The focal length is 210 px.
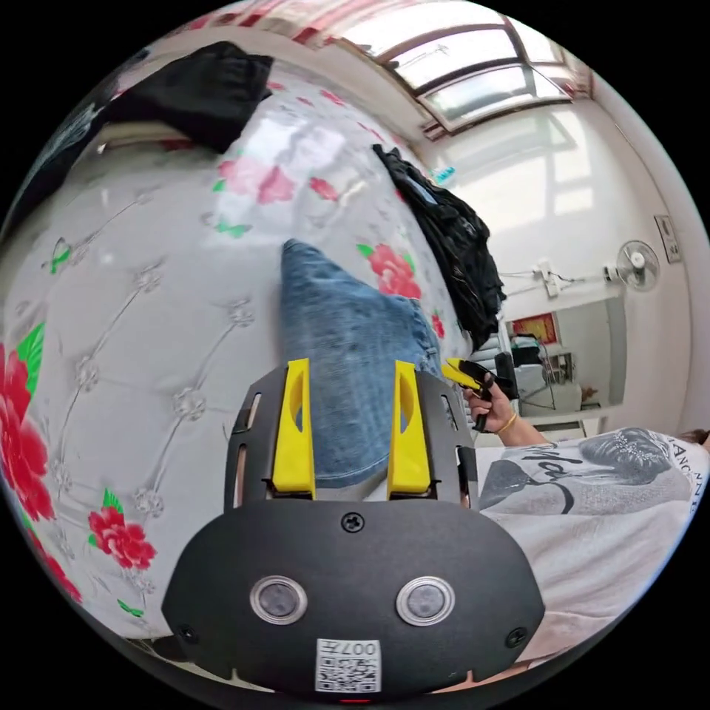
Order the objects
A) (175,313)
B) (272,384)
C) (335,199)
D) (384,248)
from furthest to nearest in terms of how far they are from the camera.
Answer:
(384,248) > (335,199) > (175,313) > (272,384)

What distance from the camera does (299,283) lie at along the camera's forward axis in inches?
8.46

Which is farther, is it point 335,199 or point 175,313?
point 335,199

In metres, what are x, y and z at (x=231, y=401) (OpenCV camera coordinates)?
(-0.127, 0.040, 0.185)

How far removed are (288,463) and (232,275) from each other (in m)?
0.228

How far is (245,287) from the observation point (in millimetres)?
214

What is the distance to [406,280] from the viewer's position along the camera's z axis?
0.486 metres

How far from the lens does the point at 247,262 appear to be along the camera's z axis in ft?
0.717

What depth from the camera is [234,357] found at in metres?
0.194

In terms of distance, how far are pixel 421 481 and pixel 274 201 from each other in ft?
1.266

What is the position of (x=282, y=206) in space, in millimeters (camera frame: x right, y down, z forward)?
(-121, -248, 266)

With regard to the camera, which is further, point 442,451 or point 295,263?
point 295,263

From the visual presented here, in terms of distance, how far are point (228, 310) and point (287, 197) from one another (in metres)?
0.237

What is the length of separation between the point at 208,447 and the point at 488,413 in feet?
1.522

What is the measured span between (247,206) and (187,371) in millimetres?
240

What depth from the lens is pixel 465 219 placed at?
79.8cm

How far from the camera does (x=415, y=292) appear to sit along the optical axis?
50.5cm

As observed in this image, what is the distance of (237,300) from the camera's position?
0.672 feet

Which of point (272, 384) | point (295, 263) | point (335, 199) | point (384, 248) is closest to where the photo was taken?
point (272, 384)

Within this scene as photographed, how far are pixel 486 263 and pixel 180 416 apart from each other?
123.2cm

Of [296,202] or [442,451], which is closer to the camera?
[442,451]

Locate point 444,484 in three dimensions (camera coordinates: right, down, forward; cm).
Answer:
(3.0, 4.2, 6.0)

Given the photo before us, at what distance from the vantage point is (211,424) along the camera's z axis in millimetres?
165
